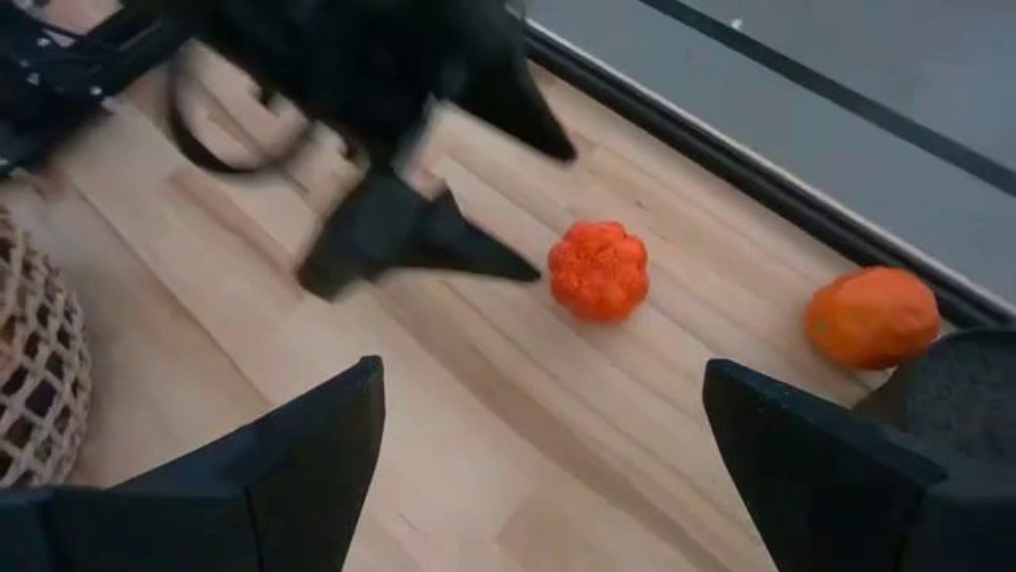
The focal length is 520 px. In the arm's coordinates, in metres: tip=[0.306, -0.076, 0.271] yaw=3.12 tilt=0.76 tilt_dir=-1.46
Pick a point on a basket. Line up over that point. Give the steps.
Basket: pixel (43, 350)
Spot straight below the gripper: (566, 466)
Error right in the image ≈ -0.361 m
Error up in the image ≈ 0.071 m
Image right, in the arm's axes = (cos(yaw), sin(yaw)) = (cos(3.12), sin(3.12)) = (-1.000, 0.022)
Image up, in the arm's axes = (-sin(yaw), cos(yaw)) = (-0.022, -1.000)
Move = error right × image right + error up × image up = -0.361 × (-1.000, 0.022) + 0.071 × (-0.022, -1.000) = (0.359, -0.079) m
Target = tip + move = (0.306, -0.076) + (0.359, -0.079) = (0.665, -0.155) m
Length of the move = √(0.359² + (-0.079)²) = 0.368 m
Lined up to begin with (within 0.02 m)? 0.368 ≥ 0.02, so no
